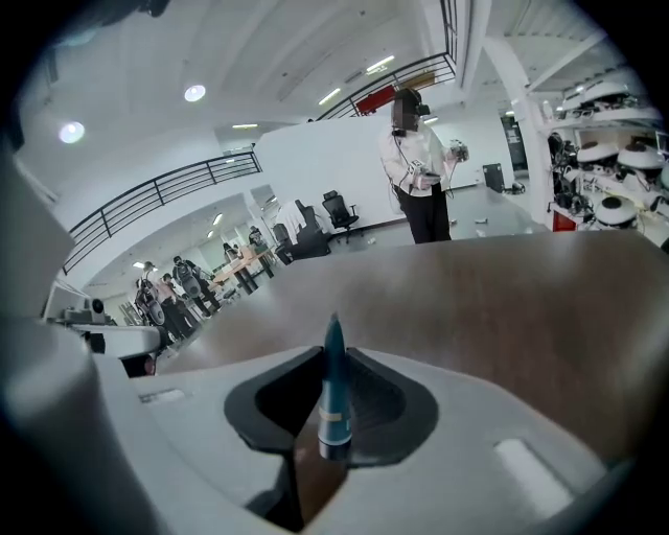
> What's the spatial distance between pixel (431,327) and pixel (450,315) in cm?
Roughly 3.2 cm.
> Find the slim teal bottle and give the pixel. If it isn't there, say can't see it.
(332,402)
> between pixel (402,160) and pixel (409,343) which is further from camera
The more distant is pixel (402,160).
